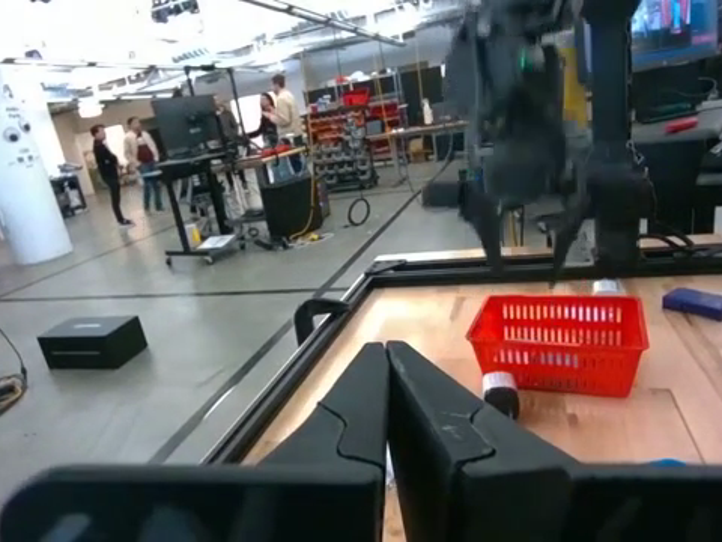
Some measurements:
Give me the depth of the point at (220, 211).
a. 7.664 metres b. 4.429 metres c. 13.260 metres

b

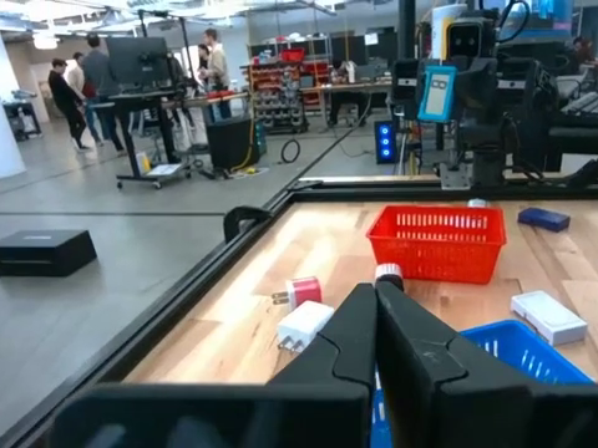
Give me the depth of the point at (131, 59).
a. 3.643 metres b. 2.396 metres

a

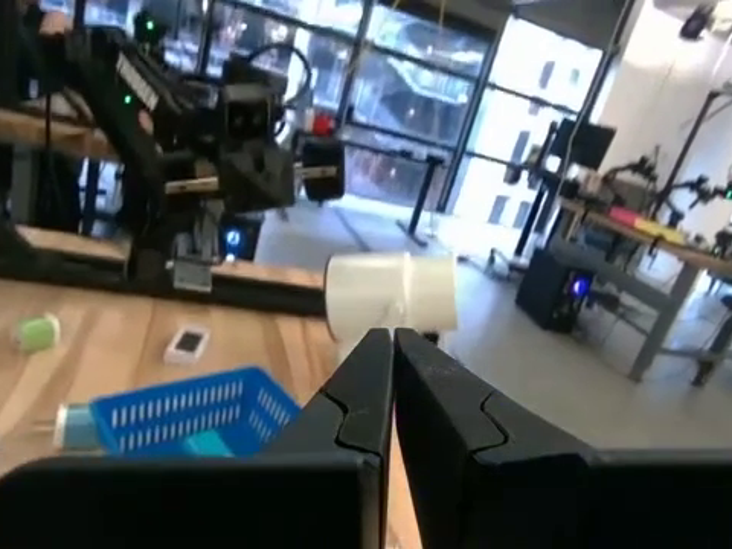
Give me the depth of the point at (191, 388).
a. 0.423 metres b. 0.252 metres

a

